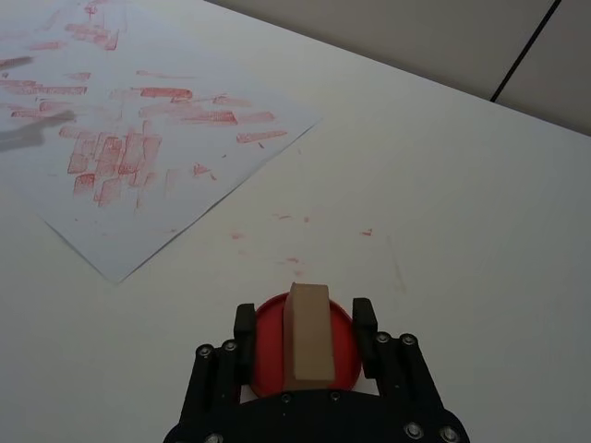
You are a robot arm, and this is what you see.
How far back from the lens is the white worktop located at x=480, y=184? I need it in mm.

297 mm

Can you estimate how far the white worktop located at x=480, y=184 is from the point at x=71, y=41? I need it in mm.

387 mm

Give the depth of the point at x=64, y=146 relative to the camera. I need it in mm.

268 mm

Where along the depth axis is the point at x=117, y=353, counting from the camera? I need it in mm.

195 mm

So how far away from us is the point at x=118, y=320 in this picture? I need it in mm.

205 mm

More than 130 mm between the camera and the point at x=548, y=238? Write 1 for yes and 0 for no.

1

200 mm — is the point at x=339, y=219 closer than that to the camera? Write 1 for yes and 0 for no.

0

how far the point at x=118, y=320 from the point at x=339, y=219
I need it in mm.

155 mm

